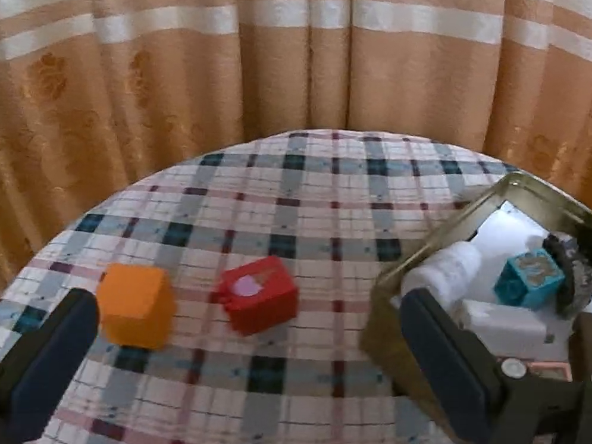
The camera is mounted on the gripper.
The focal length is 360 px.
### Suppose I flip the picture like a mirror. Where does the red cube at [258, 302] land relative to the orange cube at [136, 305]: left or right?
Left

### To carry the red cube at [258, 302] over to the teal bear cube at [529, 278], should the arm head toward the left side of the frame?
No

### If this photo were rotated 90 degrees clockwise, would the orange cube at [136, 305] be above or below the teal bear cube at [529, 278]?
Above

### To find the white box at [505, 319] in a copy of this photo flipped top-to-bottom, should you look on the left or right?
Right

